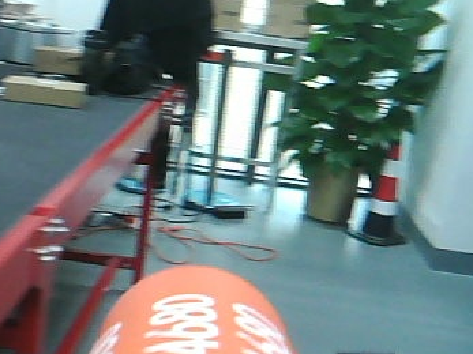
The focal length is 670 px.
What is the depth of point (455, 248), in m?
2.917
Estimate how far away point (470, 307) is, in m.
2.629
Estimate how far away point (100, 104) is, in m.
2.032
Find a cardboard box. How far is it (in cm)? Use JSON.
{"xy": [22, 87], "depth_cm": 192.0}
